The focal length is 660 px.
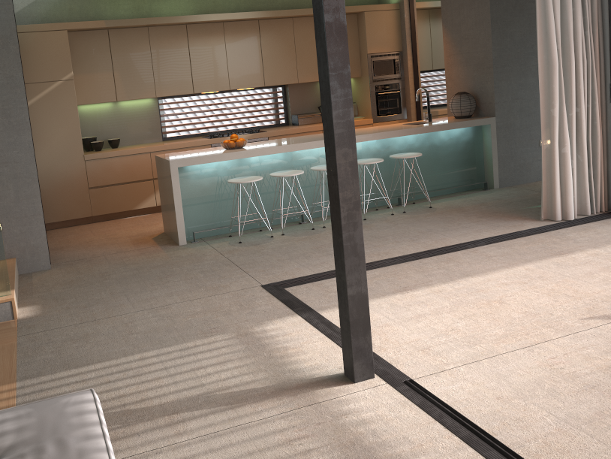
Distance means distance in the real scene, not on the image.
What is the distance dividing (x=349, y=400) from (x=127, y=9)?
23.3 ft

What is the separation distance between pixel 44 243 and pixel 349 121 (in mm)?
4188

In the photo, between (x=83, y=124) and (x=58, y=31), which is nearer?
(x=58, y=31)

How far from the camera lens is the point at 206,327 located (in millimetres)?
4587

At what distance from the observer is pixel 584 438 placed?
299 centimetres

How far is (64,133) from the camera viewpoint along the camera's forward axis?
8.19m

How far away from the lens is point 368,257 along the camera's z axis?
592cm

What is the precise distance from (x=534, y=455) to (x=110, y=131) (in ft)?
24.5

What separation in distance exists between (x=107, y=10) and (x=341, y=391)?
7007 millimetres

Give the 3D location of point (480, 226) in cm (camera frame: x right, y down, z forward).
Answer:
(173, -4, 664)

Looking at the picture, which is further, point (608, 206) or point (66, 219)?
point (66, 219)

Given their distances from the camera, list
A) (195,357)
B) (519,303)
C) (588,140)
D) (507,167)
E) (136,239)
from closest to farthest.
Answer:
(195,357) < (519,303) < (588,140) < (136,239) < (507,167)

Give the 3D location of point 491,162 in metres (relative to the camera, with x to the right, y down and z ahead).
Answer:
(2.33, -0.84, 8.38)

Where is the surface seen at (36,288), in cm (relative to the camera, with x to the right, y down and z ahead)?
(-238, 52, 584)

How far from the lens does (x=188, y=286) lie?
5.53m

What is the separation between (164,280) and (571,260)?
336 centimetres

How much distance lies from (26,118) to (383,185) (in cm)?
380

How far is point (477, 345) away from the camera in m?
4.00

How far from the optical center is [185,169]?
275 inches

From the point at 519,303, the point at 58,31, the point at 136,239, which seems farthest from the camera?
the point at 58,31

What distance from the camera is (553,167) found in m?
6.47

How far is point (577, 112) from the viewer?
21.2 feet

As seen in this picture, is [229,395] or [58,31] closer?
[229,395]
